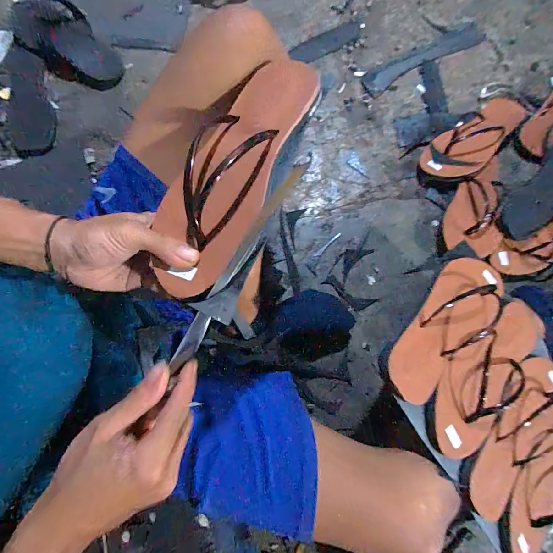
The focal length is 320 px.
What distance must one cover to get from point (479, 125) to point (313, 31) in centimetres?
40.0

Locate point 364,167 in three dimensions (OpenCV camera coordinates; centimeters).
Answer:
(16.7, -20.7, 60.9)

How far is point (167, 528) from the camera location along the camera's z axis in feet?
1.56

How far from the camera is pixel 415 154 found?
1.991ft

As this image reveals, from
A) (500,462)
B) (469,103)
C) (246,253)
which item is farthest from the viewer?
(469,103)

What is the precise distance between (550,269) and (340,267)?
358 millimetres

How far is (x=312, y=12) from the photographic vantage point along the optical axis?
2.274 feet

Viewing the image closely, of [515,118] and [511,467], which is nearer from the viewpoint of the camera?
[511,467]

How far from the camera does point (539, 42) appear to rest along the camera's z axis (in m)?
0.67

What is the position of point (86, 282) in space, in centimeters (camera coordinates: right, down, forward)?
(-17.0, 0.6, 28.7)

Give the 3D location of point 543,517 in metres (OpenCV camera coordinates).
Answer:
(0.337, 0.305, 0.405)

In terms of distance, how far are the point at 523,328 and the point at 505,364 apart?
73 millimetres

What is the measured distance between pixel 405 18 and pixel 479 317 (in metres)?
0.67

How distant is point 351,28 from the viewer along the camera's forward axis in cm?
68.4

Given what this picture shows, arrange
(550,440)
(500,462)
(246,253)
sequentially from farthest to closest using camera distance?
(550,440) → (500,462) → (246,253)

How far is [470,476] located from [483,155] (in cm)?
51.2

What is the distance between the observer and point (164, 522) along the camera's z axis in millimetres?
480

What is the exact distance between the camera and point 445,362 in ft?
1.26

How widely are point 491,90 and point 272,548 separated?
3.037ft

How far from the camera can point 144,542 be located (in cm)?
46.8

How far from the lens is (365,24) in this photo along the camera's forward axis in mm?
690

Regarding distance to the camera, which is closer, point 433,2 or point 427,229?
point 427,229

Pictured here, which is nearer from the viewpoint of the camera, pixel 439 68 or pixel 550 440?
pixel 550 440
